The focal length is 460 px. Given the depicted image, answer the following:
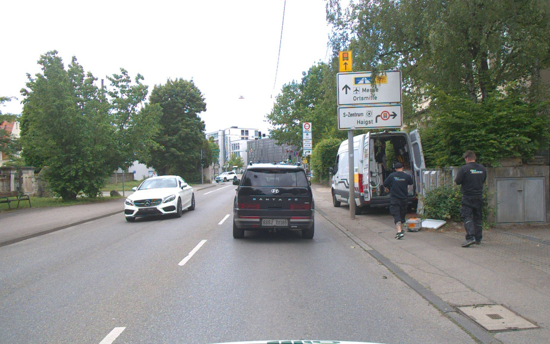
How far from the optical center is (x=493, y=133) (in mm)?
11609

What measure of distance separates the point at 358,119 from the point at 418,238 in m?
5.41

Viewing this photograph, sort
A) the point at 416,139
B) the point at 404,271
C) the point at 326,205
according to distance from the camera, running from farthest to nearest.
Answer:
the point at 326,205 > the point at 416,139 > the point at 404,271

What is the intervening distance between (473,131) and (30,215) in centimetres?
1598

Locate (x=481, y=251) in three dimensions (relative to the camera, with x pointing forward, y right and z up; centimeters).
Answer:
(825, 361, -140)

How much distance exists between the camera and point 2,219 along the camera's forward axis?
16303 mm

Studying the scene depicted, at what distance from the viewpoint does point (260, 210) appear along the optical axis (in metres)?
9.84

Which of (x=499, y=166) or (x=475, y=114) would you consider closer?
(x=499, y=166)

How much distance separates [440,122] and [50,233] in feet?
37.3

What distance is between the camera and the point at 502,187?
443 inches

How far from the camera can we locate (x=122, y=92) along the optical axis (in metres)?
26.8

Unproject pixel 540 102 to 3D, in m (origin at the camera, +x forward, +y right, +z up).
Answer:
(11.92, 6.73, 1.65)

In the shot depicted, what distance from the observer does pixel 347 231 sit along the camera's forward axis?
39.1 feet

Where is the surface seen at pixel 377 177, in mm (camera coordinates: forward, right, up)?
(15184, 3234, -256)

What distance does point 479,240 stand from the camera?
28.3 ft

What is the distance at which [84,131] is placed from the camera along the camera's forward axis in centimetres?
2352

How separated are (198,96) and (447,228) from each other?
141 feet

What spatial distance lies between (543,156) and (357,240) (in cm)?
558

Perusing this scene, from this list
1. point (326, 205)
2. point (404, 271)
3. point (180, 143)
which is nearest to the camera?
point (404, 271)

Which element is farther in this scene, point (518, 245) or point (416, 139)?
point (416, 139)

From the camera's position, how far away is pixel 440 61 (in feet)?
43.7

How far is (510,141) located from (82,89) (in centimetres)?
2114

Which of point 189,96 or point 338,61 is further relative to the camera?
point 189,96
